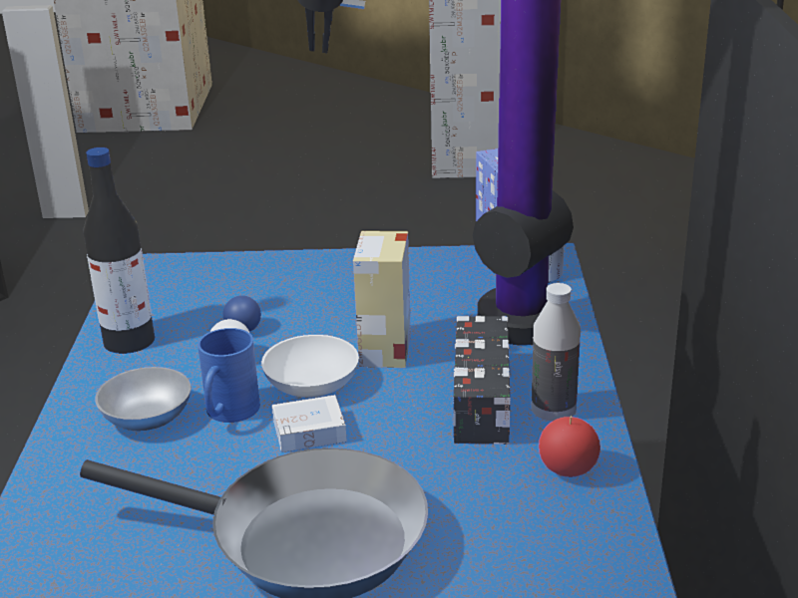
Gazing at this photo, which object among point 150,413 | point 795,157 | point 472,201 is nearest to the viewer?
point 795,157

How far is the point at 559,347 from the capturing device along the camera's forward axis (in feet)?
4.761

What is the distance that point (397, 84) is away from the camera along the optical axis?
4748 millimetres

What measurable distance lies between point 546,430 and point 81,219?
2601 mm

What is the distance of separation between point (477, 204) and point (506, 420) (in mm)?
545

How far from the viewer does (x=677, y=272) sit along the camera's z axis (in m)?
3.239

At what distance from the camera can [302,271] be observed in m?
1.898

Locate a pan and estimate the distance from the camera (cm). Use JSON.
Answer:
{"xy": [303, 518], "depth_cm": 134.4}

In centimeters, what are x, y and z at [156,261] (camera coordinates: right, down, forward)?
(-41.0, -6.3, 194.6)

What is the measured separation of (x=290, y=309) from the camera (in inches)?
70.40

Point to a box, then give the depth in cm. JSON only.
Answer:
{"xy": [482, 381], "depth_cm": 146.3}

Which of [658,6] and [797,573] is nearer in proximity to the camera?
[797,573]

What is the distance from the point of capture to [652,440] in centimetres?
255.6

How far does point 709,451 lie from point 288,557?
0.837m

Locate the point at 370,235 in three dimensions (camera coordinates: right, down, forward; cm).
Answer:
(-4.0, -8.9, 161.9)

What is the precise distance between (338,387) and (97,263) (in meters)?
0.388

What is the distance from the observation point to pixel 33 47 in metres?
3.410

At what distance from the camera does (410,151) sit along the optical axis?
13.423ft

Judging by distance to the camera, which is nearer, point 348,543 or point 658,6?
point 348,543
